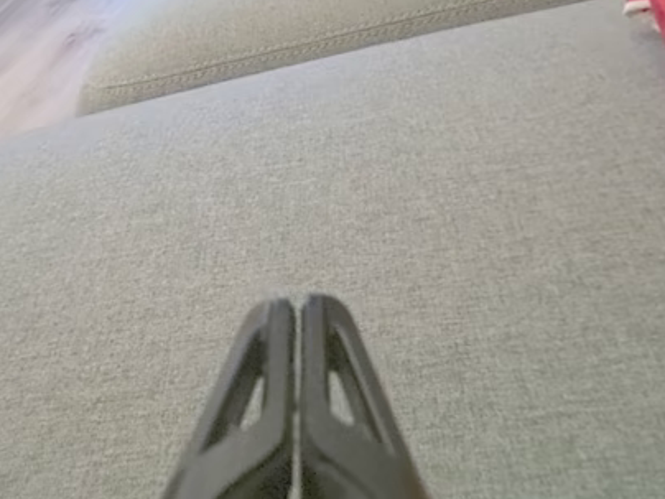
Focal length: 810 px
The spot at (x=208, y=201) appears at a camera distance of 12.3in.
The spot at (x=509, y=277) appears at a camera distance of 9.5in.
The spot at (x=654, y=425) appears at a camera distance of 7.5in.
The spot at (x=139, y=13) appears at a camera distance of 28.1in.
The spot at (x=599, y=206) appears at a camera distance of 10.2in.
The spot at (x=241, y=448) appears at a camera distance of 3.1in.
